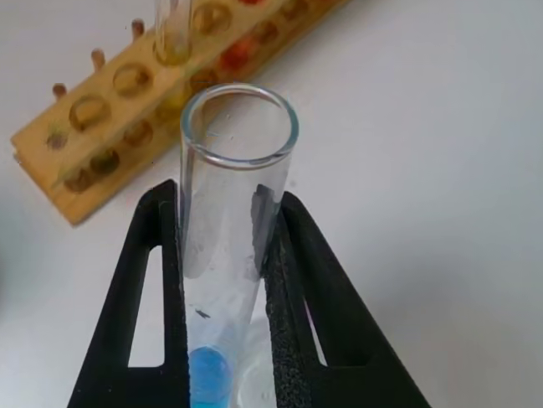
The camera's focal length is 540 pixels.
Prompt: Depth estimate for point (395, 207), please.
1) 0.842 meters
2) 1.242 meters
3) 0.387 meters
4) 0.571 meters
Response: 3)

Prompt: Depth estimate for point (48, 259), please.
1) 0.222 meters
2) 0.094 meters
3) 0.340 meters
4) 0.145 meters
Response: 3)

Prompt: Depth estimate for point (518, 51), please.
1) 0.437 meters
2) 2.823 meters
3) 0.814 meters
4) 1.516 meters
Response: 1)

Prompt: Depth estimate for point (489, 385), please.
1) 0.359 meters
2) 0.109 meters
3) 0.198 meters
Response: 1)

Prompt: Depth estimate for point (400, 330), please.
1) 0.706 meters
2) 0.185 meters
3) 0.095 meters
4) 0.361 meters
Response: 4)

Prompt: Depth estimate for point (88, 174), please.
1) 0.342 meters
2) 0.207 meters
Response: 1)

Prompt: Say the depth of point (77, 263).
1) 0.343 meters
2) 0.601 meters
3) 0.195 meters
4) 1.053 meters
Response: 1)

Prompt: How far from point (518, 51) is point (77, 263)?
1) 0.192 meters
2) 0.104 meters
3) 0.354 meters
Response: 3)

